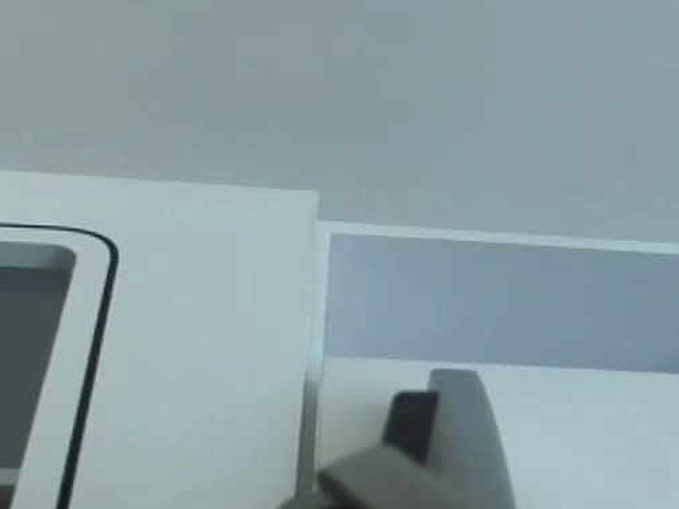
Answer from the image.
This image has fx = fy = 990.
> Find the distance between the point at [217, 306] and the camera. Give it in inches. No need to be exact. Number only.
12
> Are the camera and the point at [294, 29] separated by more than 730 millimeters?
No
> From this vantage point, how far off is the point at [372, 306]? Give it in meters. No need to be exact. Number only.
0.39
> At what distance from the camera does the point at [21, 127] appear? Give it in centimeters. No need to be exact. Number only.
44
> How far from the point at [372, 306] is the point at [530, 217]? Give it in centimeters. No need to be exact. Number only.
10
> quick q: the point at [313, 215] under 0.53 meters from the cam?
Yes
